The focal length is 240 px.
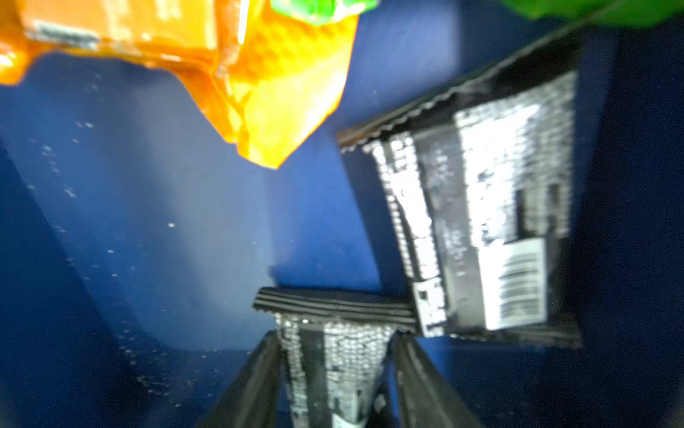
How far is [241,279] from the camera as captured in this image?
0.293 ft

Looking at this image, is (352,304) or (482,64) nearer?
(482,64)

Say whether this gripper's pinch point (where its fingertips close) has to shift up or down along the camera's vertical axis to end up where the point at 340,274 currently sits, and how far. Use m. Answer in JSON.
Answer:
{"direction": "up", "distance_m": 0.029}

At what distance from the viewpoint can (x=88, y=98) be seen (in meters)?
0.07

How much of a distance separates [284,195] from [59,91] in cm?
7.4

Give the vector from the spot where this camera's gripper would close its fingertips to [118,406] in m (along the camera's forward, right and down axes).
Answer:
(0.013, -0.099, 0.034)

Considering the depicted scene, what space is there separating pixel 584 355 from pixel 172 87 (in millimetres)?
146

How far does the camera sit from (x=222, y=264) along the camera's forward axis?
0.09 meters

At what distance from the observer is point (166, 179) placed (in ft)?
0.26

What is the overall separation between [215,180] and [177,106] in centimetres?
2.2

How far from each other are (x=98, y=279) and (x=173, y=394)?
0.07 meters

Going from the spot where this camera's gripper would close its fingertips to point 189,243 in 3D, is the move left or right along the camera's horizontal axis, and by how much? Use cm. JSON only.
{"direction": "left", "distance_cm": 5.3}

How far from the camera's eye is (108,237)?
9.0cm

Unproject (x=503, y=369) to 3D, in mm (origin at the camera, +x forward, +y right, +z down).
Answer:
(90, 63, 57)

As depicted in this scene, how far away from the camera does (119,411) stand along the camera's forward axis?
0.11 m

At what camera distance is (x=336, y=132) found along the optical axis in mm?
67

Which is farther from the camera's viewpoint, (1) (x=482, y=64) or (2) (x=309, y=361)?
(2) (x=309, y=361)

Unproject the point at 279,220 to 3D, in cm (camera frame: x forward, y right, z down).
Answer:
(7.9, -1.9, 0.4)

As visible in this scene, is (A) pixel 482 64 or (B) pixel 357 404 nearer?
(A) pixel 482 64

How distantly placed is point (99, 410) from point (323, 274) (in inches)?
4.49

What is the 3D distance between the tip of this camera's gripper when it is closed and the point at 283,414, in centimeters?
3.9

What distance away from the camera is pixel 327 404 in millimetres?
85

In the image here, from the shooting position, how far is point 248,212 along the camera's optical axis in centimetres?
7.9

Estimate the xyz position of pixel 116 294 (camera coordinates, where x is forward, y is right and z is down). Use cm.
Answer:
(10.0, -9.2, 3.4)

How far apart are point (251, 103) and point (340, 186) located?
32 millimetres
